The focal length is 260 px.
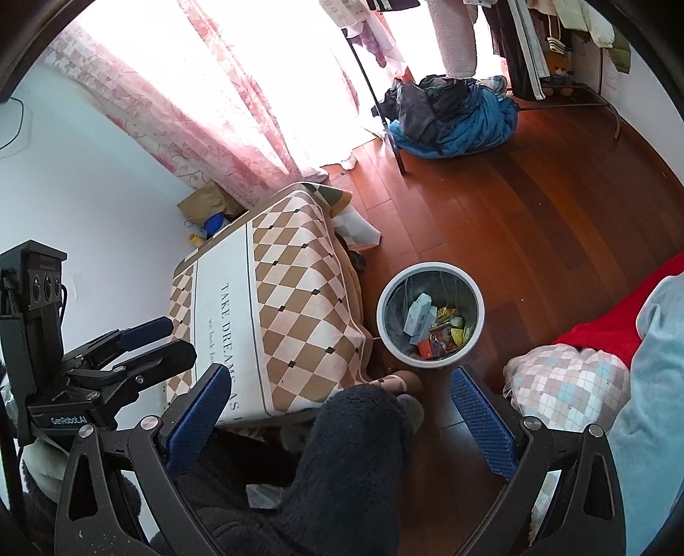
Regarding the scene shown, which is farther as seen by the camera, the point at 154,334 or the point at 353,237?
the point at 353,237

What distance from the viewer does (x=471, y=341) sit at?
1.626 feet

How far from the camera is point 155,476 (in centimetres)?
4.2

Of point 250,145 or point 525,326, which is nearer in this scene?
point 525,326

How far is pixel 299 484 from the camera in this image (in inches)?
12.29

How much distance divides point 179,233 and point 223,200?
1.045 ft

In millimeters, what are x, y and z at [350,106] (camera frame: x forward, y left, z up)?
(1041, -45, 880)

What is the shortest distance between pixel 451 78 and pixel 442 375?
116.2 centimetres

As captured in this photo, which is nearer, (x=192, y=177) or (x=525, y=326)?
(x=525, y=326)

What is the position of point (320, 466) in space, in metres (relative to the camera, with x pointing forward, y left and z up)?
(0.310, 0.028, -0.247)

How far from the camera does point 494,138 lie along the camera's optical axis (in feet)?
2.763

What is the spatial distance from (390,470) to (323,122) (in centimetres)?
127.3

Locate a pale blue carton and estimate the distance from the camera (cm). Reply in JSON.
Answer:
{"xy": [417, 319], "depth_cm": 68.3}

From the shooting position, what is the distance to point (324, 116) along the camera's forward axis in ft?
3.314

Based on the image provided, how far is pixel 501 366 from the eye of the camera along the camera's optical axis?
0.665 meters

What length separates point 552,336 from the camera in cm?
61.1

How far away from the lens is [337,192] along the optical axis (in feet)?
2.612

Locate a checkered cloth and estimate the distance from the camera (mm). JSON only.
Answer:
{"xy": [278, 300], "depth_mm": 543}

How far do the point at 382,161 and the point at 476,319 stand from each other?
97.1cm

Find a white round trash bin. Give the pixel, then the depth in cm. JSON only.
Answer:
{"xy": [385, 329], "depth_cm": 60.5}
